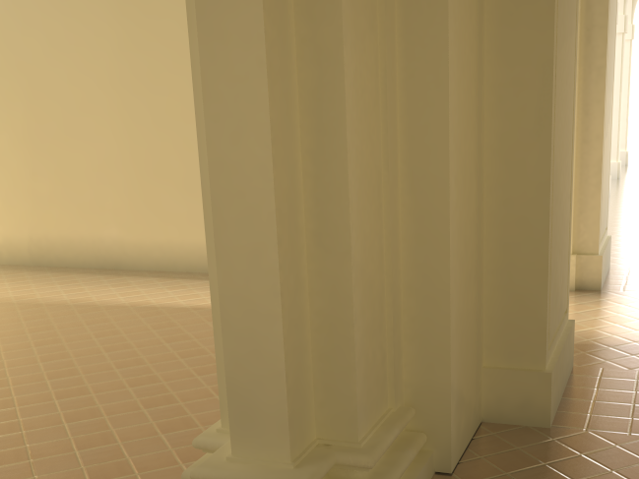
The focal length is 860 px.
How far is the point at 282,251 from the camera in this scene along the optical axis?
4336 mm

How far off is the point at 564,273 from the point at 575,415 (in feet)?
3.95

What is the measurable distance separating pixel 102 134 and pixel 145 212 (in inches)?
48.0

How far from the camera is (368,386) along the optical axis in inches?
190

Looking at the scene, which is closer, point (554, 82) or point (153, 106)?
point (554, 82)

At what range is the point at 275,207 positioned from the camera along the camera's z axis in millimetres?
4258

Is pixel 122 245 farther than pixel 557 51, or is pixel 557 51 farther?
pixel 122 245

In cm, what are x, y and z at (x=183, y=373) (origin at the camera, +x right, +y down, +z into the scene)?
(-121, 120, 772)

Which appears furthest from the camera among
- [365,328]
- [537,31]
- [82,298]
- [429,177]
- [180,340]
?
[82,298]

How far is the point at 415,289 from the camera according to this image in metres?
5.23

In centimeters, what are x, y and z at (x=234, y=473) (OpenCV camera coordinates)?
(-44, 122, 444)

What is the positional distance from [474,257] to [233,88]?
224 cm

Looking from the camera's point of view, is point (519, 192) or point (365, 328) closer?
point (365, 328)

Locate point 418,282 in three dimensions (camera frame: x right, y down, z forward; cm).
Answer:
(60, 26, 522)

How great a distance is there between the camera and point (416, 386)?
533 cm

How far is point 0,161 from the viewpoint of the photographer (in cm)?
1319

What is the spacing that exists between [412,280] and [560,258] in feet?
6.04

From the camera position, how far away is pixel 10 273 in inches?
502

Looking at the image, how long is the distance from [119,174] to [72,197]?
2.95 ft

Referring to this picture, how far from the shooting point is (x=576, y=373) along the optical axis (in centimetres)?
718

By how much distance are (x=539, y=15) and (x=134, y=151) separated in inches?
304

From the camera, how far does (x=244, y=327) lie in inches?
175

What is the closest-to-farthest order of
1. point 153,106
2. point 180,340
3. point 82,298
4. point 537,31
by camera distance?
point 537,31
point 180,340
point 82,298
point 153,106
